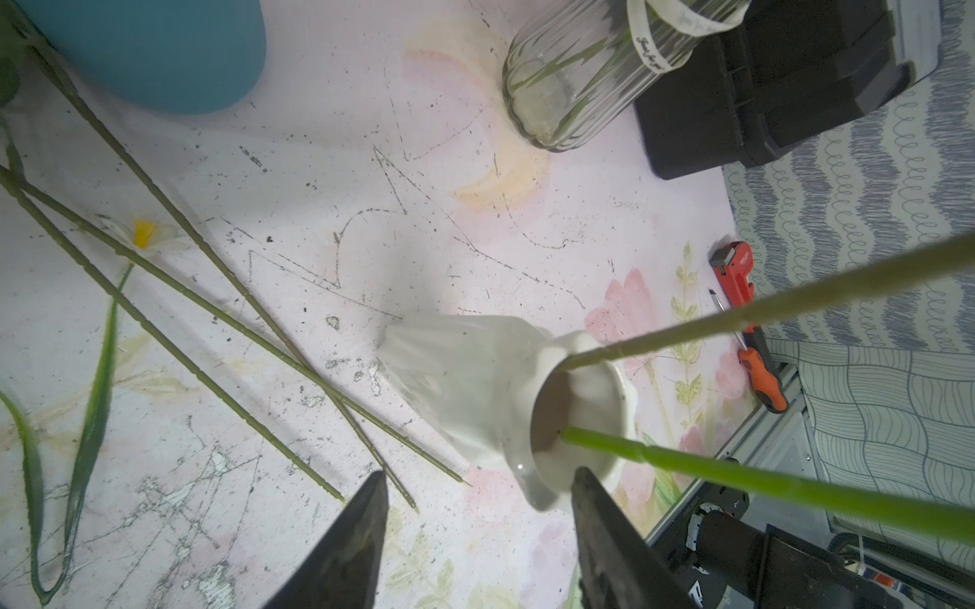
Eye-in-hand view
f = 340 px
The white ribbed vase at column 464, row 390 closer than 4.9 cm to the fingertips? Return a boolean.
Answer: True
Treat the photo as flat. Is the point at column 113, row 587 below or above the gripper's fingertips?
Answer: Below
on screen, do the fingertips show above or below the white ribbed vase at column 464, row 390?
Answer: Below
